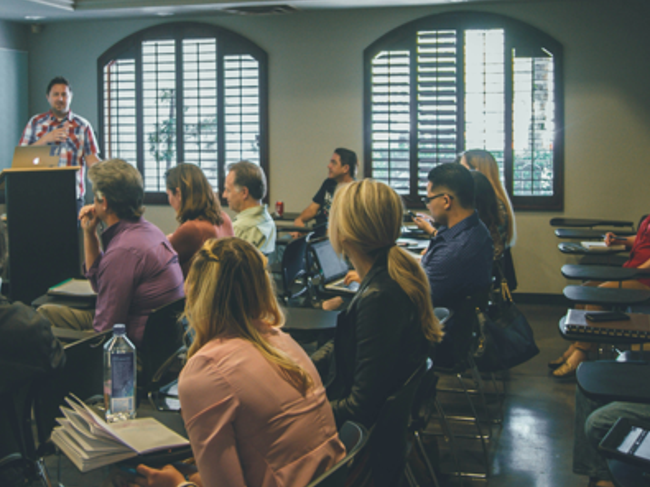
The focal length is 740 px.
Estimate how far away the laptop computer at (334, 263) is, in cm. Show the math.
Endpoints: (326, 238), (343, 295)
True size ≈ 34.2 cm
Size in the image = √((343 − 326)² + (295 − 238)²) = 59 px
Distance = focal length × true size / size in the image = 740 × 34.2 / 59 = 428.9 cm
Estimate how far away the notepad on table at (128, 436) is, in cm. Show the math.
Endpoints: (59, 408), (188, 446)
True size ≈ 31.8 cm
Size in the image = √((188 − 59)² + (446 − 408)²) = 134 px
Distance = focal length × true size / size in the image = 740 × 31.8 / 134 = 175.6 cm
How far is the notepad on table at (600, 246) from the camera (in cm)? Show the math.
Endpoints: (582, 246), (625, 246)
True size ≈ 30.2 cm
Size in the image = 625 − 582 = 43 px
Distance = focal length × true size / size in the image = 740 × 30.2 / 43 = 519.7 cm
